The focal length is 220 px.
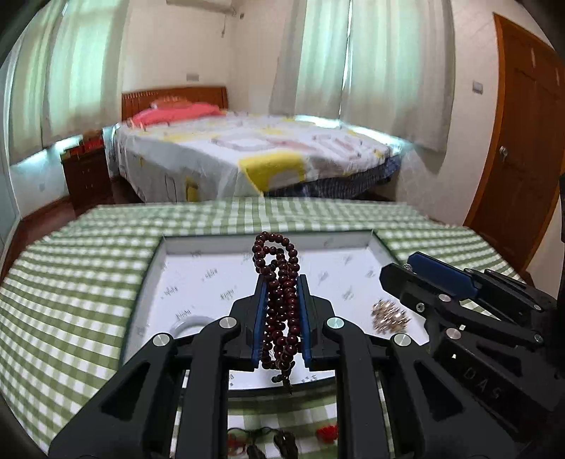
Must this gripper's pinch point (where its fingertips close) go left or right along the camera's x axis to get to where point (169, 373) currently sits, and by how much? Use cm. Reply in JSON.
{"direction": "left", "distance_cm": 3.8}

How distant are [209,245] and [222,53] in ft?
9.768

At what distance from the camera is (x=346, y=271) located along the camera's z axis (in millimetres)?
298

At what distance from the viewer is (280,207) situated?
488 mm

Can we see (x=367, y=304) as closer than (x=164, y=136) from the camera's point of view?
Yes

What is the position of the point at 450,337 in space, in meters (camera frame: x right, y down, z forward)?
(0.063, 0.041, 0.056)

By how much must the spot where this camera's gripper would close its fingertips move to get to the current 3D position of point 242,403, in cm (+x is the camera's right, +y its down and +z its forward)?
(-3.5, 11.8, 1.1)

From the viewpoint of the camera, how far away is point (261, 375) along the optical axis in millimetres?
167

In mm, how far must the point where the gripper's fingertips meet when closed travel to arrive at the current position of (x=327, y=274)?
175

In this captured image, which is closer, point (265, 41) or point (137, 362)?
point (137, 362)

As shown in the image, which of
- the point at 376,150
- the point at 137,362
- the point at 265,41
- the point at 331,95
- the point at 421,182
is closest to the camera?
the point at 137,362

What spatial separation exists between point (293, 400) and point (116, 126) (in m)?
2.391

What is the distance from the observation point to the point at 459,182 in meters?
1.199

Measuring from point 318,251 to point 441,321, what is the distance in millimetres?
264

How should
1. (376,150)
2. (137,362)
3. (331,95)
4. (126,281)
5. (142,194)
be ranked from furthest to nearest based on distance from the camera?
(331,95), (376,150), (142,194), (126,281), (137,362)

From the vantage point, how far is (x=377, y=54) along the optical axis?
114.2cm

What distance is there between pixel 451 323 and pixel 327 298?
19.7 centimetres

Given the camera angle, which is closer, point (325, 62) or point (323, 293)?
point (323, 293)

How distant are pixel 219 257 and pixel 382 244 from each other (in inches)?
9.72

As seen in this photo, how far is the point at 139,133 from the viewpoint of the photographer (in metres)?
1.110

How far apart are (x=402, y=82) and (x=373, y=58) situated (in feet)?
1.001

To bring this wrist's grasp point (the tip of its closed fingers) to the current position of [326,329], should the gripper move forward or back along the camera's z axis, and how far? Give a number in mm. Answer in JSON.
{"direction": "back", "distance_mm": 56}

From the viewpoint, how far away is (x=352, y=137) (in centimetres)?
125.5

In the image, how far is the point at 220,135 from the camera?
2.564ft

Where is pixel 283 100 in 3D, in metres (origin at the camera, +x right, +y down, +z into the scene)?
(0.001, -1.231, 1.855)

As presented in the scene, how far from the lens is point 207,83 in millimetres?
2177

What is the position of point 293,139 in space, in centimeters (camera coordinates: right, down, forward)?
(4.6, -36.5, 85.3)
